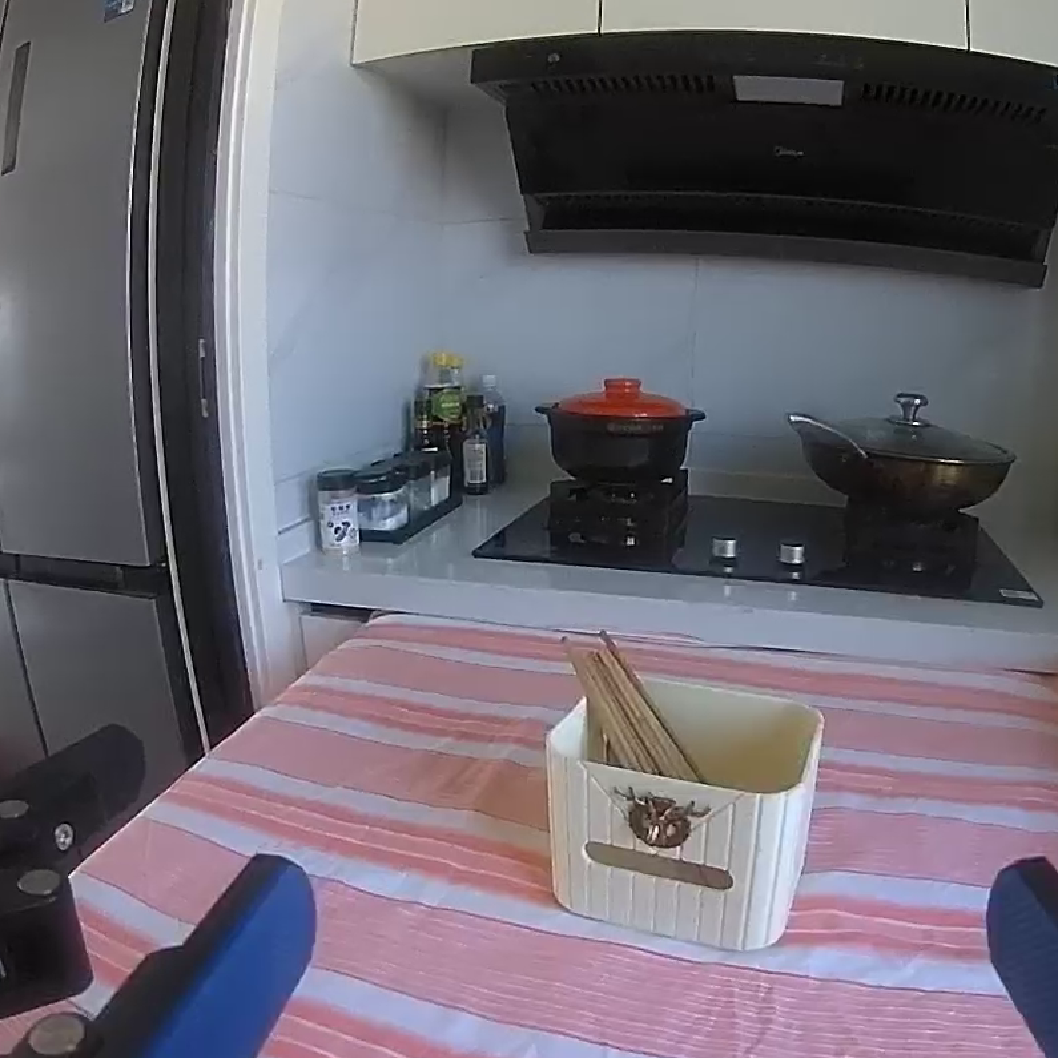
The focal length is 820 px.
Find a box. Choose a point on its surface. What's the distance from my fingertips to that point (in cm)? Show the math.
Where the fingertips would meet: at (654, 842), depth ≈ 12.9 cm
Box: at (650, 852), depth ≈ 48.4 cm
Ahead = object depth - fingertip depth = 48.4 - 12.9 = 35.5 cm
Right of the fingertips ≈ 0.1 cm
Down from the fingertips ≈ 10.7 cm
Distance = sqrt(ahead^2 + right^2 + down^2) = sqrt(35.5^2 + 0.1^2 + 10.7^2) = 37.1 cm
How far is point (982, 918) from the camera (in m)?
0.51
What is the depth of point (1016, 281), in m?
1.18
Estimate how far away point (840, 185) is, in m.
1.12
